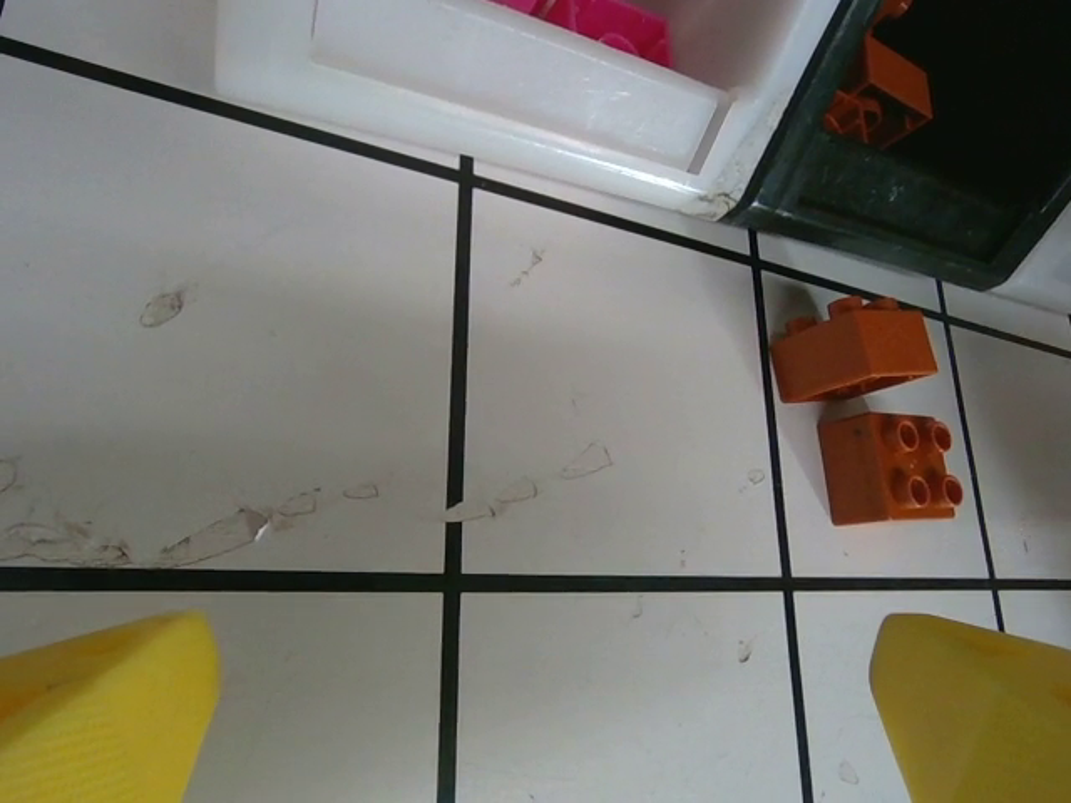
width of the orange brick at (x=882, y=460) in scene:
36 millimetres
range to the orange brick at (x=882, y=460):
188 millimetres
